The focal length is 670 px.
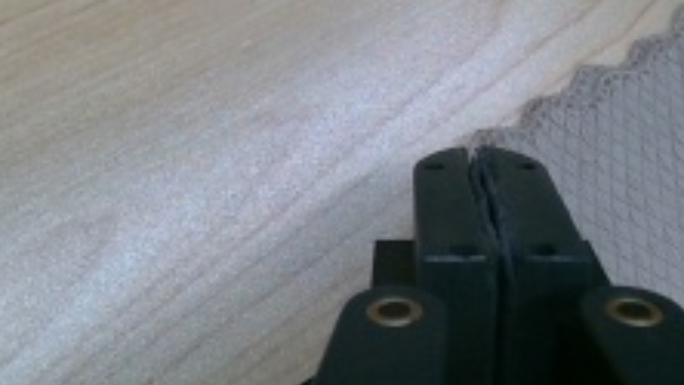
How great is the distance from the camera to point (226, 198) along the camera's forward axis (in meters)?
0.113

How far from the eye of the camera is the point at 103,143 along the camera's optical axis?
0.115m

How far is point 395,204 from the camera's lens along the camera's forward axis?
115mm

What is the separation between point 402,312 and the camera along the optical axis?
0.072 meters

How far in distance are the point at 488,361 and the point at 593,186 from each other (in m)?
0.039

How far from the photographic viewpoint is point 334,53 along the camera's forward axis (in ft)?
0.406

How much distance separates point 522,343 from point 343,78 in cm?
6.4

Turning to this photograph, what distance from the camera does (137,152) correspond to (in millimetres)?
115

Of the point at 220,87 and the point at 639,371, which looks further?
the point at 220,87

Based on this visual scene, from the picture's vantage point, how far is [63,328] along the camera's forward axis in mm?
105

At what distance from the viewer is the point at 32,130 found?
0.379 ft

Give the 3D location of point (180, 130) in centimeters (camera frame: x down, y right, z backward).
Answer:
(-1.1, -2.7, -11.7)

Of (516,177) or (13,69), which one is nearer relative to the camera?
(516,177)

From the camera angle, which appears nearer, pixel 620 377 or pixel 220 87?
pixel 620 377

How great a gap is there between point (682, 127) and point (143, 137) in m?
0.091

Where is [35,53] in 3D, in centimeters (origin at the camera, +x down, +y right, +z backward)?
(-2.4, -5.3, -12.0)

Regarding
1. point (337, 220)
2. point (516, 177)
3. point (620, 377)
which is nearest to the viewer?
point (620, 377)

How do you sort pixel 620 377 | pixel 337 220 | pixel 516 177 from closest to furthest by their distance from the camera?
pixel 620 377 < pixel 516 177 < pixel 337 220

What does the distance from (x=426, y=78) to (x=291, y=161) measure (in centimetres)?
3.0

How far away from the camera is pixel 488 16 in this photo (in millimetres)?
128

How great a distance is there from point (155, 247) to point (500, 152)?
56 millimetres

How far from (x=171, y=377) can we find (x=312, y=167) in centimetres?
4.0

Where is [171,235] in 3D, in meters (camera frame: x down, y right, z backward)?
(0.007, -0.027, -0.111)
